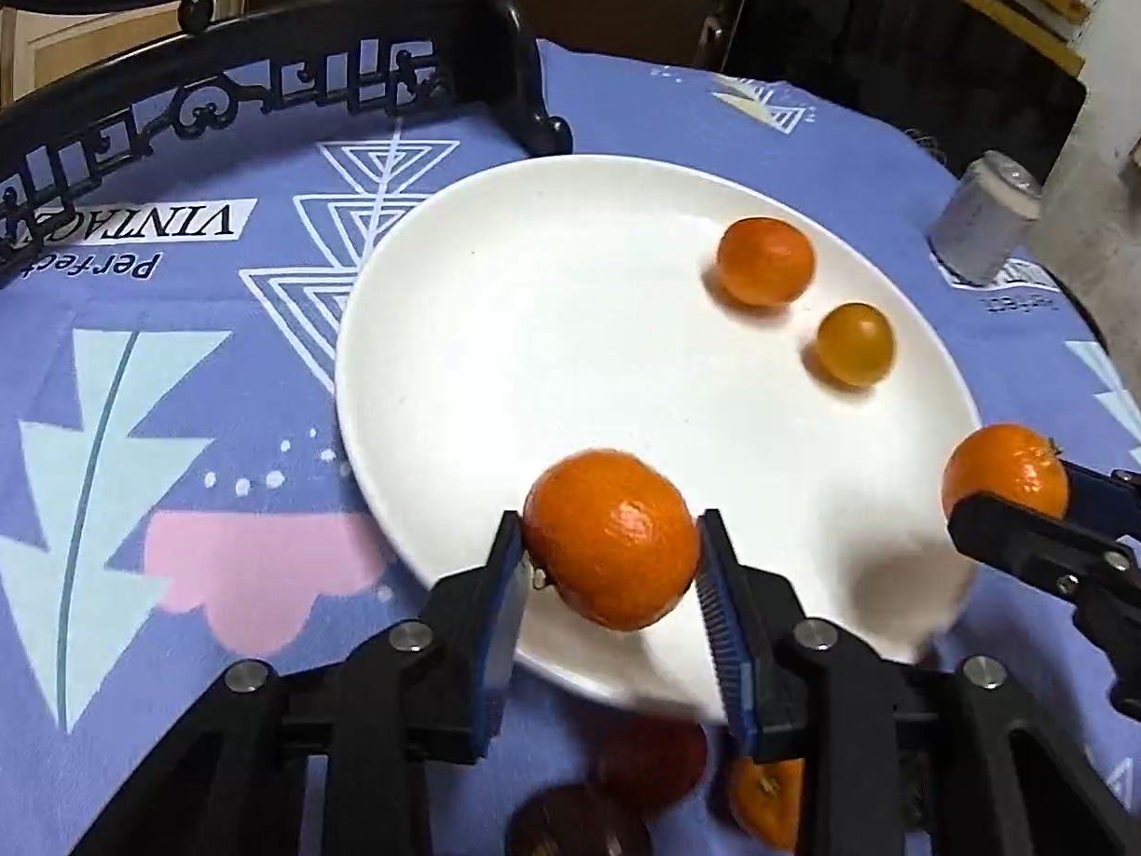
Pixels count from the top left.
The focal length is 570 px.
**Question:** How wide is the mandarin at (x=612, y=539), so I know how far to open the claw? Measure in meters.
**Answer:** 0.031 meters

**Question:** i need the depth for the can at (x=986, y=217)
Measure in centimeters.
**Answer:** 32.9 centimeters

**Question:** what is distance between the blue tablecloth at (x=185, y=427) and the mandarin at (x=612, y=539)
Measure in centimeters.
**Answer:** 16.9 centimeters

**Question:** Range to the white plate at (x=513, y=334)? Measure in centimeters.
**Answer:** 22.2 centimeters

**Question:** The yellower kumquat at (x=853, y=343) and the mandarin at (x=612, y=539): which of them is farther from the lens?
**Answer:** the yellower kumquat

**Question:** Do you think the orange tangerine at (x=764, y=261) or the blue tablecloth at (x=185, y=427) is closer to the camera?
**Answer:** the blue tablecloth

